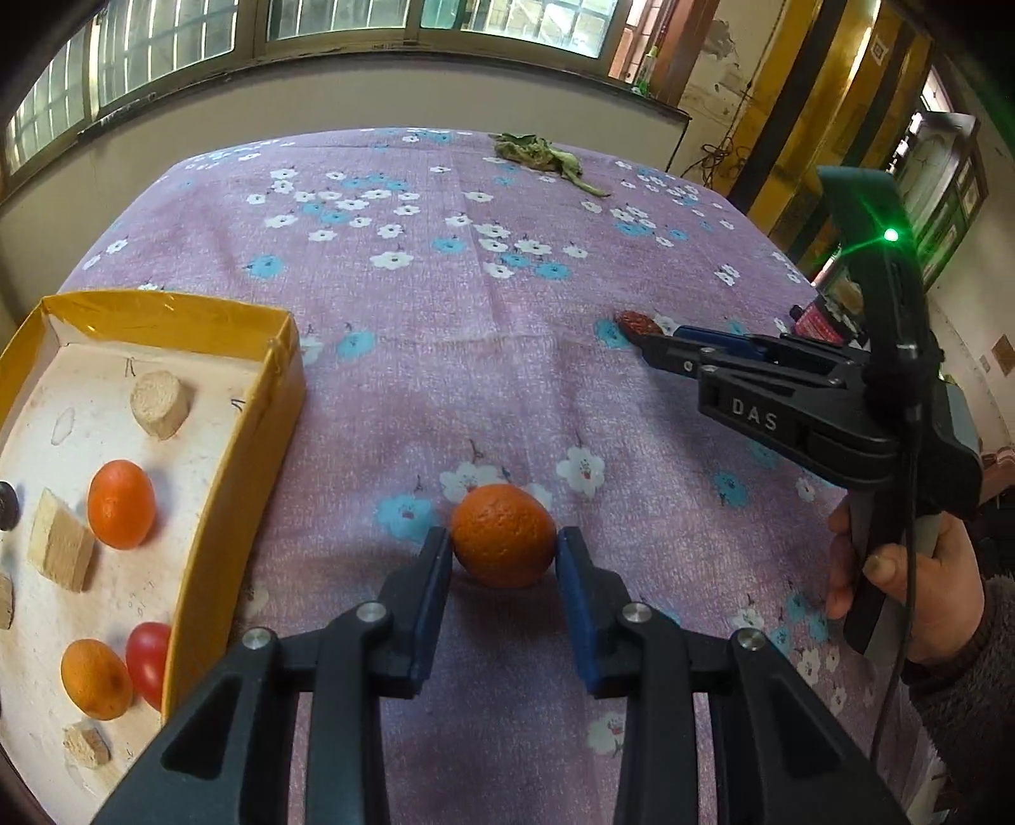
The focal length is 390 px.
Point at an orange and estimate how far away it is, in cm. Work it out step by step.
Position in the image: (503, 537)
Edge pixels: (501, 483), (505, 589)
Size in pixels = sqrt((505 - 501)^2 + (589 - 483)^2) = 106 px
Physical size: about 3.3 cm
Distance = focal length * physical size / size in pixels = 390 * 3.3 / 106 = 12.1 cm
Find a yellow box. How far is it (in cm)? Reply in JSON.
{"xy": [248, 508], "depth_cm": 11.2}
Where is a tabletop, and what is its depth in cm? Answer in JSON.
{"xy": [445, 305], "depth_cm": 20.7}
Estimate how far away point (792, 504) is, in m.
0.18
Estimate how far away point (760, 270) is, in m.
0.37
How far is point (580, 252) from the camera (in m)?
0.27
